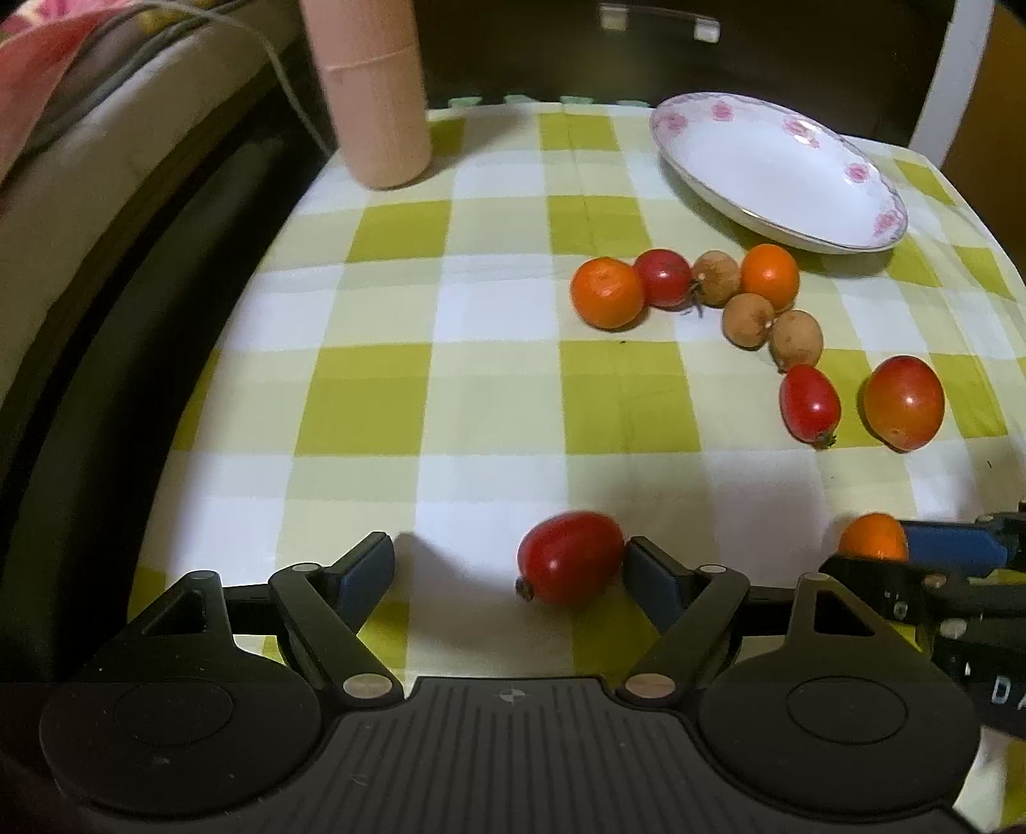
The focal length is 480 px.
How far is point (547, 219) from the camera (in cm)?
24.7
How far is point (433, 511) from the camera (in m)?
0.171
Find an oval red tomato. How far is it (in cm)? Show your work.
Location: (569, 557)
Edge pixels: (519, 546), (619, 569)
Size in pixels = √((619 − 519)² + (569 − 546)²) = 103 px
Physical size ≈ 3.1 cm
Depth = focal length × physical size ÷ size in pixels = 480 × 3.1 ÷ 103 = 14.4 cm
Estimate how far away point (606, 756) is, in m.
0.047
